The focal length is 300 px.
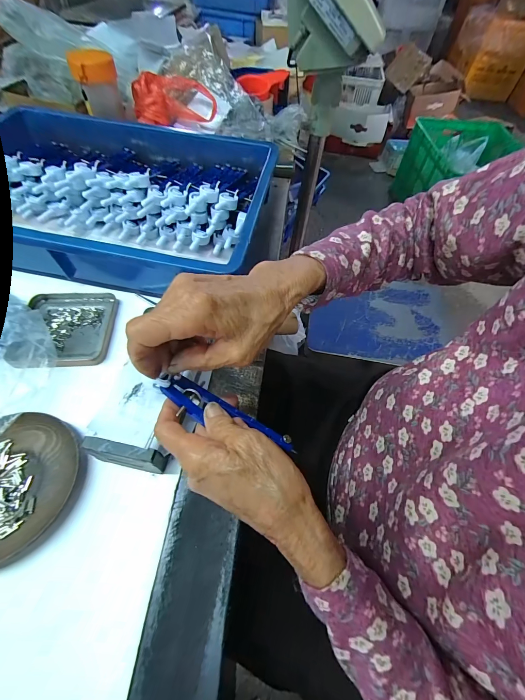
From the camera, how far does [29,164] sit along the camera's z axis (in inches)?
16.75

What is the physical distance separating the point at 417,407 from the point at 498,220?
0.146 meters

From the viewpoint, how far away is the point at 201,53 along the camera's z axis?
1.994ft

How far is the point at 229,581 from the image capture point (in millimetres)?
214

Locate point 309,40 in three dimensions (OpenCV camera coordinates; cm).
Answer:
(7.8, -51.3, 49.4)

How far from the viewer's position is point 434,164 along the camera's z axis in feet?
5.029

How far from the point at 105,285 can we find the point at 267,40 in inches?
54.22

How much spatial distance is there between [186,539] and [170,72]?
830 mm

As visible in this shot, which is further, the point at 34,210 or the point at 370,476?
the point at 34,210

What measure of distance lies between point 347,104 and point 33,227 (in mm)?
2661

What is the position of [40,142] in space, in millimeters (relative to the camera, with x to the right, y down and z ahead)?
(-376, -353, 505)

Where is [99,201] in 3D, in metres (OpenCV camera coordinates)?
(-0.230, -0.209, 0.420)

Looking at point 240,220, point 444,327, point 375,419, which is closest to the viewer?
point 375,419

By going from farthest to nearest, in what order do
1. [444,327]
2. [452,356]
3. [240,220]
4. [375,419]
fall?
[444,327]
[240,220]
[375,419]
[452,356]

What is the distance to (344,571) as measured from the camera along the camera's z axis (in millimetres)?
162

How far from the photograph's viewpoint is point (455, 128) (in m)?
1.756

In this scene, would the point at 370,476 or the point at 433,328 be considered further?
the point at 433,328

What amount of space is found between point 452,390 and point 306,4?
617mm

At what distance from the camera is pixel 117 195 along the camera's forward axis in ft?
1.369

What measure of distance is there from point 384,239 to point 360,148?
8.790 feet

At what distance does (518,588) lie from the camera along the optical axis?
0.458 ft

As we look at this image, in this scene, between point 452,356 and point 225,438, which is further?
point 452,356

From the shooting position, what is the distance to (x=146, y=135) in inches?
19.20
